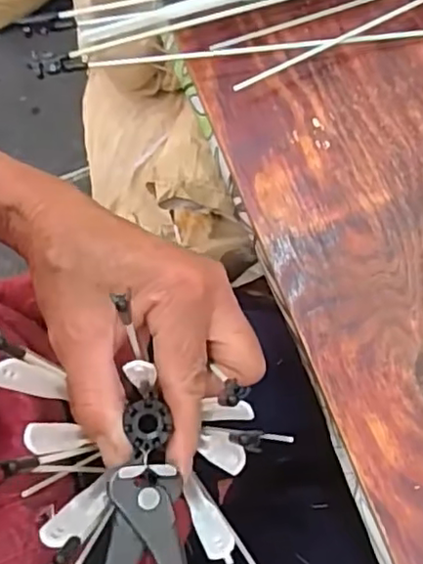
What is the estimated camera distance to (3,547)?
0.997ft

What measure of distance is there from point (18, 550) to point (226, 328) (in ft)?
0.484

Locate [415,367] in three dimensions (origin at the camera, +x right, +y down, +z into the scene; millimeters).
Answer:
(101, 42, 292)

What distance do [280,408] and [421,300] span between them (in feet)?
0.804

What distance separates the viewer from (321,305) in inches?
12.31

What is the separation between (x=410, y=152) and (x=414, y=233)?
0.047 meters

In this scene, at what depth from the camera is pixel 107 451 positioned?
0.275 m

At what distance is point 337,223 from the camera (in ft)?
1.060

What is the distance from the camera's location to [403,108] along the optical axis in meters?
0.340

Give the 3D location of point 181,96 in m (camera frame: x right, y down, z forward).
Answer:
(-0.034, -0.236, 0.822)

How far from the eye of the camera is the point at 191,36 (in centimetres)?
37.2

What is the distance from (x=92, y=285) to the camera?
0.289 metres

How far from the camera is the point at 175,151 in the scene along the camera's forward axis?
2.085 ft

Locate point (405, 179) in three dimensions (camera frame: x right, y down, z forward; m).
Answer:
(0.105, -0.055, 0.326)

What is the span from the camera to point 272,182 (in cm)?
33.6

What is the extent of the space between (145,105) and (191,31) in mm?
511
